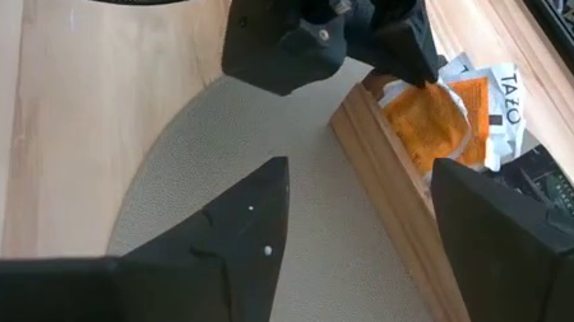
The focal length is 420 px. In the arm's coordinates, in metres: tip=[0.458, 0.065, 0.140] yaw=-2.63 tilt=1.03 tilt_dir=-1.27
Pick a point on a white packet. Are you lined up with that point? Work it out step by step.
White packet: pixel (498, 108)
Going straight down, the gripper lands at: (251, 292)
Offset right in the picture ≈ 0.131 m
Offset up in the picture ≈ 0.104 m
Picture right, in the arm's axes = (cos(yaw), sin(yaw)) = (cos(-2.63), sin(-2.63)) = (-0.872, -0.490)
Picture up, in the arm's axes = (-sin(yaw), cos(yaw)) = (0.490, -0.872)
Move = offset right * picture right + offset up * picture up = 0.131 * (-0.872, -0.490) + 0.104 * (0.490, -0.872) = (-0.063, -0.155) m
New position = tip + move = (0.458, 0.065) + (-0.063, -0.155) = (0.395, -0.090) m
Length of the move = sqrt((-0.063)^2 + (-0.155)^2) = 0.167 m
Lined up (within 0.02 m)? 0.167 >= 0.02, so no
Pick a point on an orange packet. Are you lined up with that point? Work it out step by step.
Orange packet: pixel (430, 124)
Going straight down, the gripper lands at: (251, 292)
Offset right in the picture ≈ 0.090 m
Offset up in the picture ≈ 0.094 m
Picture right, in the arm's axes = (cos(yaw), sin(yaw)) = (cos(-2.63), sin(-2.63)) = (-0.872, -0.490)
Picture up, in the arm's axes = (-sin(yaw), cos(yaw)) = (0.490, -0.872)
Move = offset right * picture right + offset up * picture up = 0.090 * (-0.872, -0.490) + 0.094 * (0.490, -0.872) = (-0.032, -0.126) m
New position = tip + move = (0.458, 0.065) + (-0.032, -0.126) = (0.426, -0.061) m
Length of the move = sqrt((-0.032)^2 + (-0.126)^2) = 0.130 m
Lined up (within 0.02 m)? 0.130 >= 0.02, so no
